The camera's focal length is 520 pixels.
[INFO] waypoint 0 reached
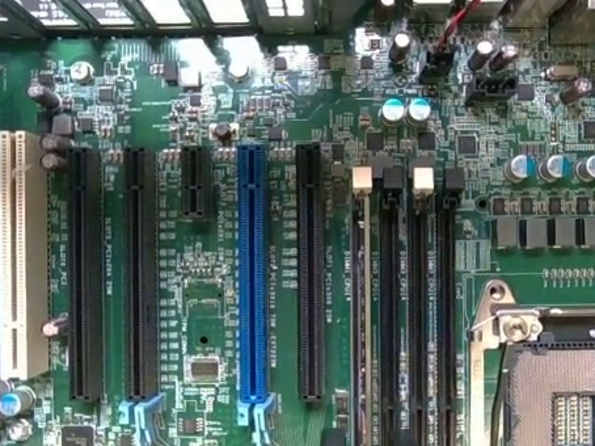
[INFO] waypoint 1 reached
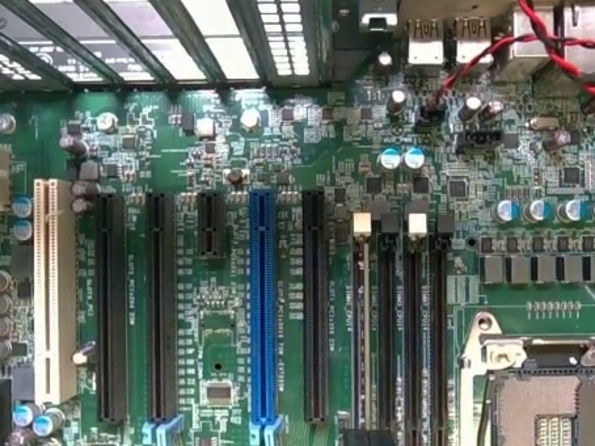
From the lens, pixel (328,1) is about 6 in away.
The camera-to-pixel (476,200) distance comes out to 8 in.
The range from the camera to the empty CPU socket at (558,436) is 8 in.
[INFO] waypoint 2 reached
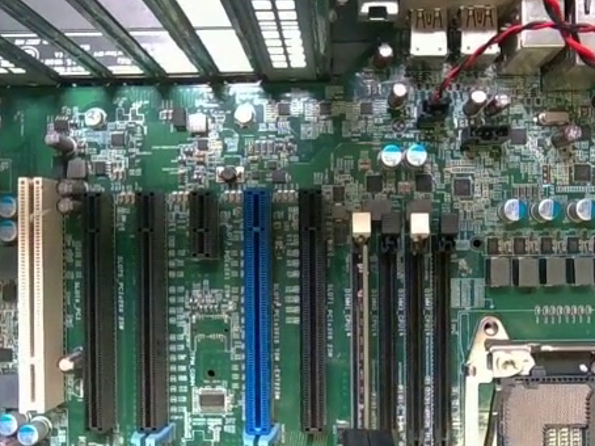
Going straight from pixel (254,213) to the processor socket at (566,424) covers 6 in.
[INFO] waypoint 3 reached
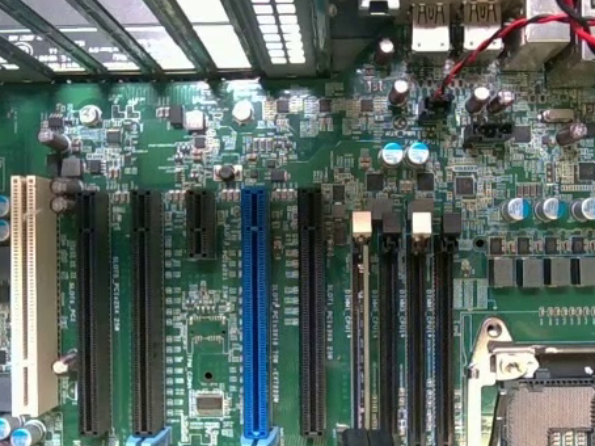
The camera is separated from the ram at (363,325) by 7 in.
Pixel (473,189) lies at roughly 8 in from the camera.
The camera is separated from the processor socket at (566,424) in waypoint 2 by 7 in.
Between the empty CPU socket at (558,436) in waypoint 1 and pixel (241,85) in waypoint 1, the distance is 7 in.
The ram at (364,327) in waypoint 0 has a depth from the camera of 7 in.
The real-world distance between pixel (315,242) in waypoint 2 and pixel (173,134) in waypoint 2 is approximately 3 in.
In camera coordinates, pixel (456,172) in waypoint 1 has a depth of 8 in.
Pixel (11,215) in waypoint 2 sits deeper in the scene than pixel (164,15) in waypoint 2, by 2 in.
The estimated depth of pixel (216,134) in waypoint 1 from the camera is 8 in.
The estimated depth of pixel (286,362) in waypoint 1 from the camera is 8 in.
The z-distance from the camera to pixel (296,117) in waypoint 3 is 8 in.
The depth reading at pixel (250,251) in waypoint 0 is 7 in.
